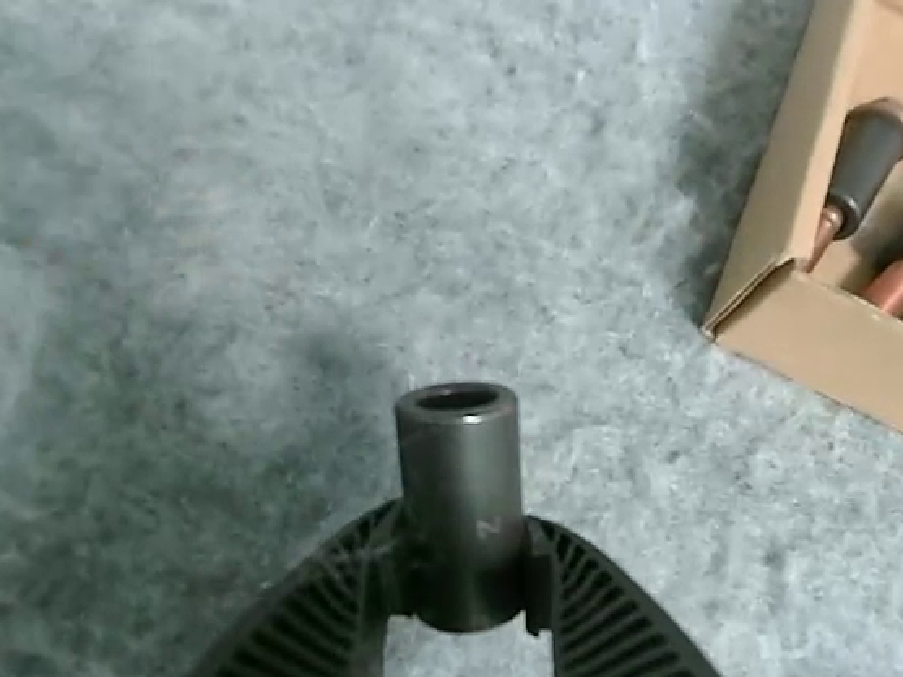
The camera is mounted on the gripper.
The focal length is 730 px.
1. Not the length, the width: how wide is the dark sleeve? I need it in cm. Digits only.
1.8
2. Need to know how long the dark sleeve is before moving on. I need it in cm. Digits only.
3.8
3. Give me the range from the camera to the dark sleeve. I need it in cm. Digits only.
10.2
